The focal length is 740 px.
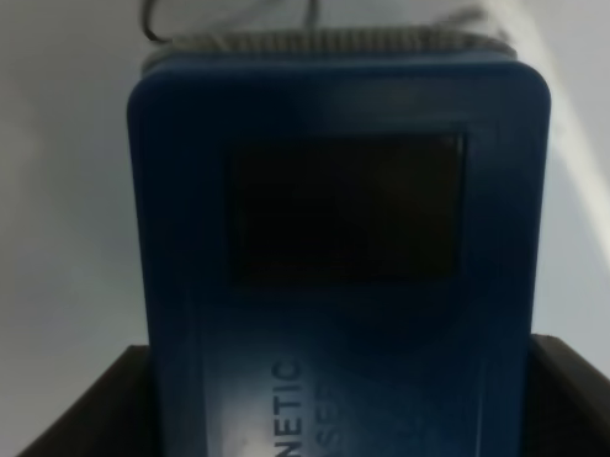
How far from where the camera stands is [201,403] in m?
0.10

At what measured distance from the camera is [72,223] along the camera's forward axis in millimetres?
192

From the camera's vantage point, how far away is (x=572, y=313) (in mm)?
200

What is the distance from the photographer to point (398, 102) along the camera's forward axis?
0.09 meters

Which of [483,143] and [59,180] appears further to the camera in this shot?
[59,180]

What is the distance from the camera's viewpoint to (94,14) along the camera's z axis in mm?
173

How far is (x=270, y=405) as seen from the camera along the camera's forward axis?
0.10m

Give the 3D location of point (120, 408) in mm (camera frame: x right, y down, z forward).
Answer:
(-23, 23, 95)

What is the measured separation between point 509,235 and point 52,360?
0.15 m

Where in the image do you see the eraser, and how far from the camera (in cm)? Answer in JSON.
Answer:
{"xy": [343, 281], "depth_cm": 9.6}

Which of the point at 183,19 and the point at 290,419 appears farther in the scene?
the point at 183,19

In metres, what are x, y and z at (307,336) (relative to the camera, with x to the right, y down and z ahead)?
(0.000, 0.014, 0.098)

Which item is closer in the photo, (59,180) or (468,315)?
(468,315)

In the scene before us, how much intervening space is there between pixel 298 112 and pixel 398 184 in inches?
0.60

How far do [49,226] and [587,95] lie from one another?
137mm

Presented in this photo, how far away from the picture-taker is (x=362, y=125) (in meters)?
0.09

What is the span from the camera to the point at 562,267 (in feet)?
0.64

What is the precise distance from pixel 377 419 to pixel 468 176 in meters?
0.04
